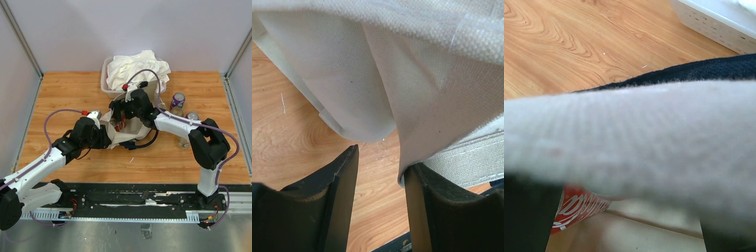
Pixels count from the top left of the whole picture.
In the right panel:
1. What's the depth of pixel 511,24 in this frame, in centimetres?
35cm
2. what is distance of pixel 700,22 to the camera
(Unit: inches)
9in
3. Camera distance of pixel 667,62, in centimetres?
27cm
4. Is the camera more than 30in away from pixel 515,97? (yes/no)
No
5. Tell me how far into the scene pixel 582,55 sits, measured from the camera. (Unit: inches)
12in
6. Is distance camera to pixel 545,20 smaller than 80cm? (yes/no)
Yes
